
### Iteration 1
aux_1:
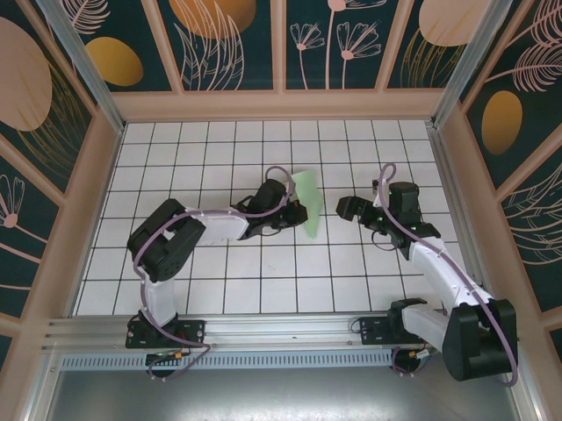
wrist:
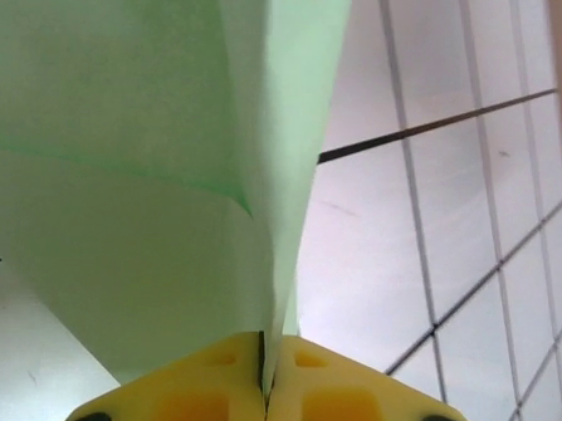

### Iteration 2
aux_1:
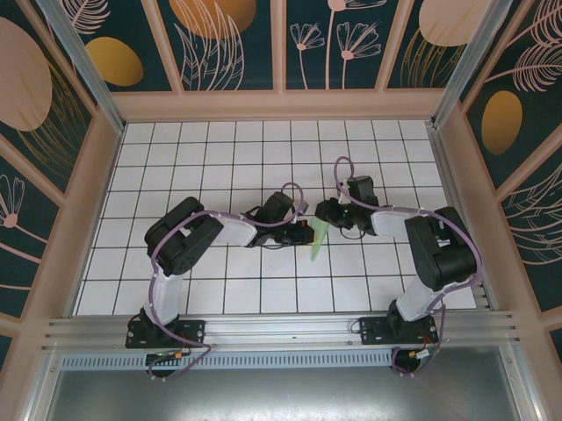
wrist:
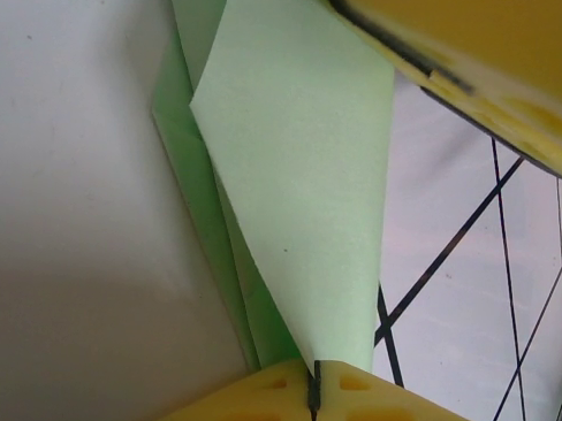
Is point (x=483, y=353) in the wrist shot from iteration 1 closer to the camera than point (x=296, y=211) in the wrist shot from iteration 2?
No

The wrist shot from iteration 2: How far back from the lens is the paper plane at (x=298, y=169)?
7.6 cm

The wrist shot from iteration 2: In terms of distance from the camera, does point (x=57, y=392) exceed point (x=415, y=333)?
No

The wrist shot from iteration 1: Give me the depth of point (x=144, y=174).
13.0 cm

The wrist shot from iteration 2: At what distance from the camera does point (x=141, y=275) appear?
7.3 cm

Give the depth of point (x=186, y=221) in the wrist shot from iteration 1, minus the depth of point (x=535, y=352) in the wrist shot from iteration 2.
-11.0 cm

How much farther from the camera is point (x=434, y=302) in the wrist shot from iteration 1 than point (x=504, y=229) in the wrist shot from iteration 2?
6.2 cm

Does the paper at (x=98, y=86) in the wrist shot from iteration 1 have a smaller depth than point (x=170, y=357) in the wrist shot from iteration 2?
No

